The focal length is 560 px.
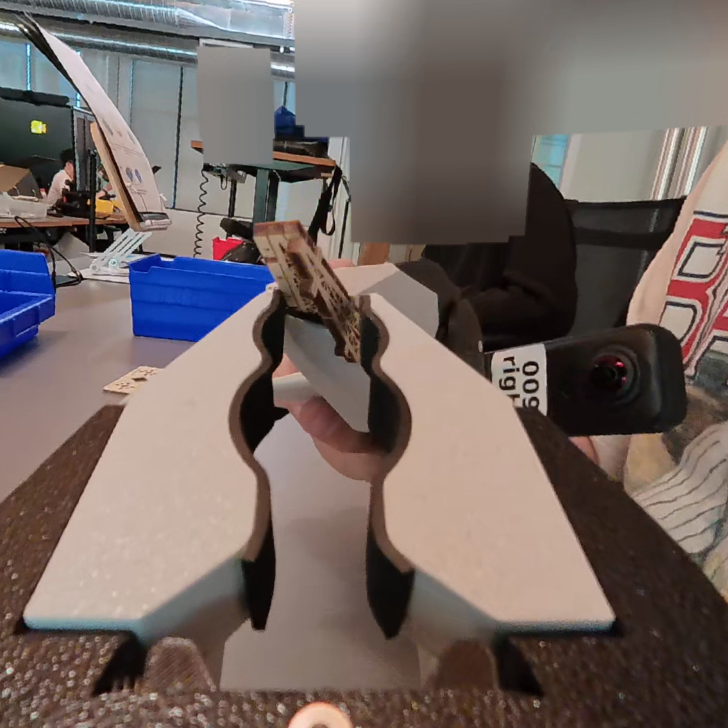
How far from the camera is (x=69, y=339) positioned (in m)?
0.69

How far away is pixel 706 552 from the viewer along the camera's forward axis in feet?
0.98

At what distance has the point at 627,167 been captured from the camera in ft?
13.13

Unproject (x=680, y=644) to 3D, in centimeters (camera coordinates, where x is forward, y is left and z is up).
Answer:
(6.5, -3.4, -3.1)

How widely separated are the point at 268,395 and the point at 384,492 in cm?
3.4

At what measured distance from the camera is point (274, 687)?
228 millimetres

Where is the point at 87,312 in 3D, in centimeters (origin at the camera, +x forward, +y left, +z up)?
(85.8, 44.4, 8.1)

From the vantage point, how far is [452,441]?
9.1cm

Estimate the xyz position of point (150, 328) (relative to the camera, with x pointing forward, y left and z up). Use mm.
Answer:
(769, 305, 49)

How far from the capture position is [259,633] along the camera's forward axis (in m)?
0.26

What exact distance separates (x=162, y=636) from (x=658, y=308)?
393 millimetres

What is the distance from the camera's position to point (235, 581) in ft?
0.22

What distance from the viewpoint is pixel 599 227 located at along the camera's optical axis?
136.4 cm

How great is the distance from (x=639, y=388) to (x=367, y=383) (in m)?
0.13

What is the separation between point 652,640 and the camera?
6.5 centimetres
